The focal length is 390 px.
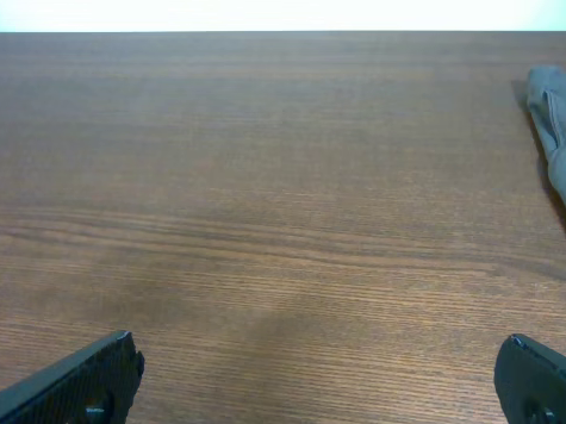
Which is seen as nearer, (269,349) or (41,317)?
(269,349)

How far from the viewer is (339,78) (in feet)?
1.505

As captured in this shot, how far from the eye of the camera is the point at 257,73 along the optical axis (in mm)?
487

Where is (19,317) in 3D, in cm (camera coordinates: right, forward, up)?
(-17.4, 27.1, -7.0)

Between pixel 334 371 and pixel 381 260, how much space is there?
86 mm

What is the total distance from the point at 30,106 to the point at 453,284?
0.501m

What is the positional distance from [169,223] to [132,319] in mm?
85

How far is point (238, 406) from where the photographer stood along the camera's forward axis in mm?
213

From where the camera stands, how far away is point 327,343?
0.231 metres

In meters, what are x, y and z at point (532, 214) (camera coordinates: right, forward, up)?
(0.191, 0.280, -0.002)

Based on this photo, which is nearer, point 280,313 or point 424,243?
point 280,313

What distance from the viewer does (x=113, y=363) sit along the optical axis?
0.088m

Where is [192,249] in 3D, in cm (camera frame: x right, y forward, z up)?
(-6.7, 29.6, -2.8)

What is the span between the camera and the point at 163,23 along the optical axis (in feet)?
1.991

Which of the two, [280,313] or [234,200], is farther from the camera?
[234,200]

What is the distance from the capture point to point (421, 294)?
24.6 cm

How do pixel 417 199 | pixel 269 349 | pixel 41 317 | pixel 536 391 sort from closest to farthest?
pixel 536 391, pixel 269 349, pixel 41 317, pixel 417 199

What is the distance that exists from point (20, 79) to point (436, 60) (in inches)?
21.39

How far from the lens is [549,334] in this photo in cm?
21.6

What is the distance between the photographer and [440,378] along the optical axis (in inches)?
8.21

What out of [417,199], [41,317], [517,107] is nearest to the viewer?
[41,317]

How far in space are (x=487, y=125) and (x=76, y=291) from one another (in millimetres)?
382

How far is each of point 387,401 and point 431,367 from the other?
0.033 meters
